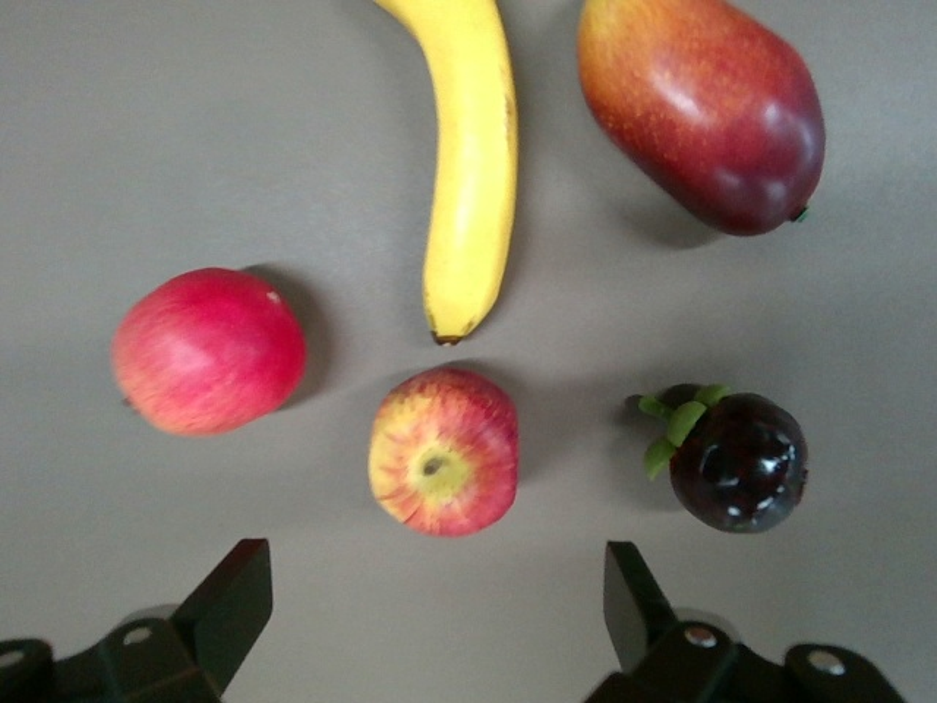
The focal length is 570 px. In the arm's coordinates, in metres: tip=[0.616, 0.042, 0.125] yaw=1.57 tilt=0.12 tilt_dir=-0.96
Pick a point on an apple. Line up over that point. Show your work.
Apple: pixel (444, 438)
Where the gripper would land: (466, 477)
Error right in the image ≈ -0.009 m
Error up in the image ≈ 0.016 m
Image right, in the arm's axes = (cos(yaw), sin(yaw)) = (cos(1.57), sin(1.57)) = (0.001, 1.000)
Image up, in the arm's axes = (-sin(yaw), cos(yaw)) = (-1.000, 0.001)
Move = error right · image right + error up · image up = -0.009 · (0.001, 1.000) + 0.016 · (-1.000, 0.001) = (-0.016, -0.009) m
Target = tip + move = (0.616, 0.042) + (-0.016, -0.009) = (0.600, 0.033) m
Length of the move = √((-0.016)² + (-0.009)²) = 0.018 m
Lined up to begin with (within 0.02 m)? 0.018 < 0.02, so yes
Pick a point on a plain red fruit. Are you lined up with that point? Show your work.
Plain red fruit: pixel (210, 350)
Where the gripper would land: (466, 477)
Error right in the image ≈ -0.102 m
Error up in the image ≈ 0.055 m
Image right, in the arm's axes = (cos(yaw), sin(yaw)) = (cos(1.57), sin(1.57)) = (0.001, 1.000)
Image up, in the arm's axes = (-sin(yaw), cos(yaw)) = (-1.000, 0.001)
Move = error right · image right + error up · image up = -0.102 · (0.001, 1.000) + 0.055 · (-1.000, 0.001) = (-0.055, -0.102) m
Target = tip + move = (0.616, 0.042) + (-0.055, -0.102) = (0.561, -0.060) m
Length of the move = √((-0.055)² + (-0.102)²) = 0.116 m
Lined up (within 0.02 m)? 0.116 ≥ 0.02, so no
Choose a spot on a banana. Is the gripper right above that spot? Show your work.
Banana: pixel (457, 32)
Where the gripper would land: (466, 477)
Error right in the image ≈ -0.002 m
Error up in the image ≈ 0.180 m
Image right, in the arm's axes = (cos(yaw), sin(yaw)) = (cos(1.57), sin(1.57)) = (0.001, 1.000)
Image up, in the arm's axes = (-sin(yaw), cos(yaw)) = (-1.000, 0.001)
Move = error right · image right + error up · image up = -0.002 · (0.001, 1.000) + 0.180 · (-1.000, 0.001) = (-0.180, -0.002) m
Target = tip + move = (0.616, 0.042) + (-0.180, -0.002) = (0.436, 0.040) m
Length of the move = √((-0.180)² + (-0.002)²) = 0.180 m
Lined up (within 0.02 m)? 0.180 ≥ 0.02, so no
